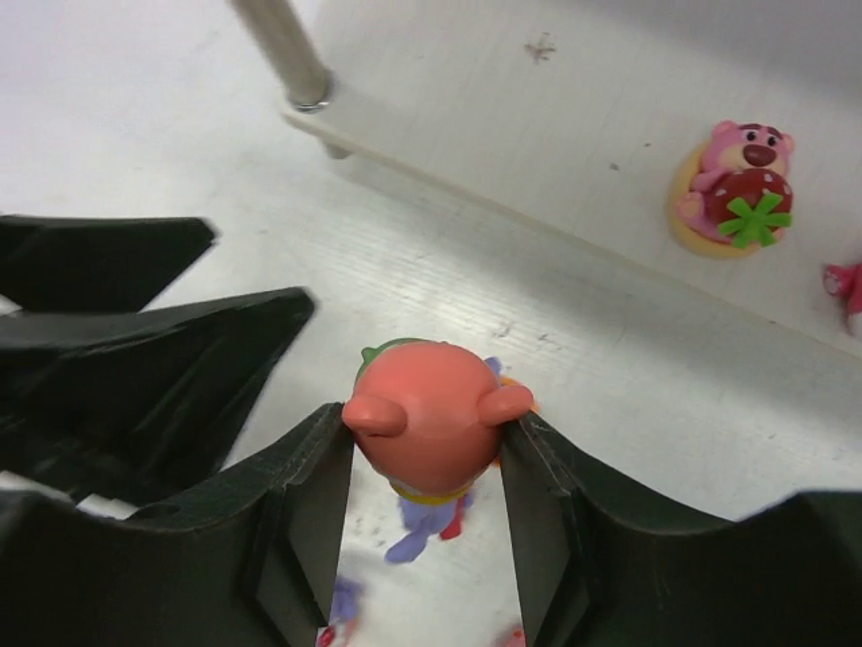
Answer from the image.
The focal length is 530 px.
<question>How far away along the pointing direction is the green flower at (752, 223) from the gripper fingertips? I need it in centimeters. Digits only.</question>
<answer>8.4</answer>
<question>So if I just push forward from here, do I pass within 5 centimeters of the green flower at (752, 223)? Reply YES or NO.</question>
<answer>NO</answer>
<question>Current distance from fingertips to the pink figurine at (426, 410)? I need it in centimeters. Digits only.</question>
<answer>2.5</answer>
